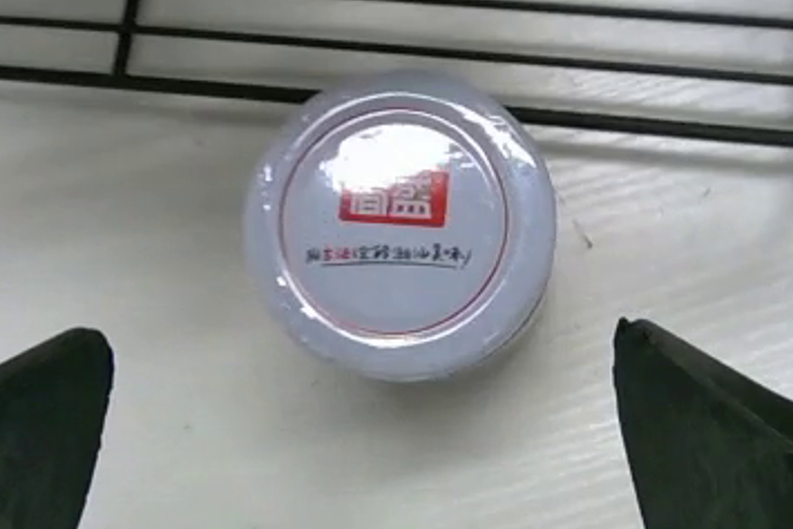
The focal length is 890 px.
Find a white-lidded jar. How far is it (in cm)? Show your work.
Location: (398, 222)
Edge pixels: (244, 227), (555, 227)
Size in the image = 555 - 244 = 311 px
Actual size ≈ 6.1 cm
Depth = focal length * actual size / size in the image = 890 * 6.1 / 311 = 17.5 cm
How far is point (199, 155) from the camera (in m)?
0.280
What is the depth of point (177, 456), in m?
0.265
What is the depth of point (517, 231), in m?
0.167
